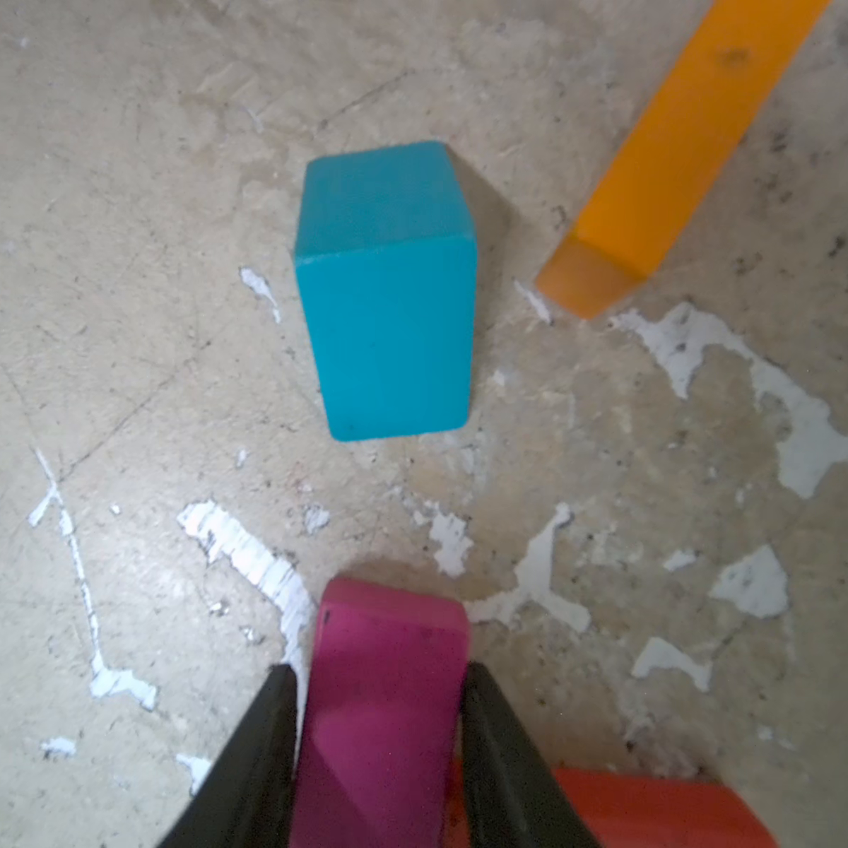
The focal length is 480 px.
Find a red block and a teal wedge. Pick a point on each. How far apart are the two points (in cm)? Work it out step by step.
Red block: pixel (651, 808), depth ≈ 9.0 cm
Teal wedge: pixel (386, 294), depth ≈ 8.0 cm
Offset in the image plane ≈ 10.2 cm
Depth offset = 9.0 − 8.0 = 1.0 cm
Total distance = √(offset in the image plane² + depth offset²) = √(10.2² + 1.0²) = 10.2 cm
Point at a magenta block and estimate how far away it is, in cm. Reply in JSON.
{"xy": [390, 631], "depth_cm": 8.7}
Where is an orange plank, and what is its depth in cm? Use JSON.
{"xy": [681, 147], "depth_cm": 7.2}
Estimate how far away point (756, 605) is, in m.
0.099
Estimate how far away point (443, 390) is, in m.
0.094
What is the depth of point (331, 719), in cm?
8.7
